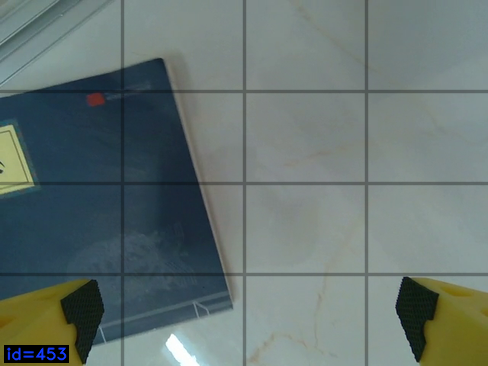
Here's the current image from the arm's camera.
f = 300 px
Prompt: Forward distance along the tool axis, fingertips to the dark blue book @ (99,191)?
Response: 6.1 centimetres

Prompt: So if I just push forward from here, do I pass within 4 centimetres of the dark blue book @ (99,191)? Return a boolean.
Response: false

